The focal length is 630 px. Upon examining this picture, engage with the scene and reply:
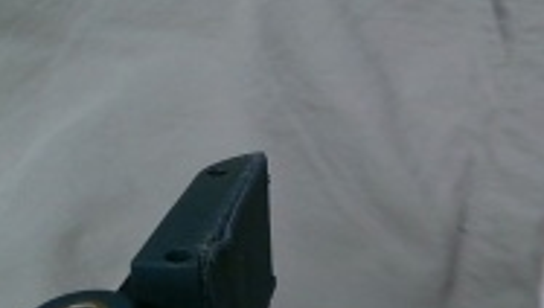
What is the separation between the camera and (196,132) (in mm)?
193

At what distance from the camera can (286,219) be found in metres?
0.162

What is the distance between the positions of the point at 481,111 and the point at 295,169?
0.056 metres

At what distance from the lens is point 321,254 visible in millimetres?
151

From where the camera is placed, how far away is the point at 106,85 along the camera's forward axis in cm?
21.5

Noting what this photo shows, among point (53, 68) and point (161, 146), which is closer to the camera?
point (161, 146)

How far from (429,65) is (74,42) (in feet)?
0.399

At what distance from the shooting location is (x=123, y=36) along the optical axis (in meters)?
0.228

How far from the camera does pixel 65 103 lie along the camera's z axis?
0.214 meters

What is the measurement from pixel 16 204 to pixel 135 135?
0.038 m

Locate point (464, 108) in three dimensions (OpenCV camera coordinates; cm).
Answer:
(5.6, -1.3, 17.7)

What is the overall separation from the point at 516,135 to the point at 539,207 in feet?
0.082

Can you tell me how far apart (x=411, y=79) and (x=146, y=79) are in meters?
0.085

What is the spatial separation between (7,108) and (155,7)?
0.059m

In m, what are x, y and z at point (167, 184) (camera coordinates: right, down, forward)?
(-0.028, 0.009, 0.183)

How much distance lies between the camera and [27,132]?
209mm

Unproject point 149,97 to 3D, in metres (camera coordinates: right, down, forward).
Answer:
(-0.037, -0.017, 0.206)

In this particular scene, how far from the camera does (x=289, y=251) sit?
15.5cm

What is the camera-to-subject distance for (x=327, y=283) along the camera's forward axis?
0.145 metres
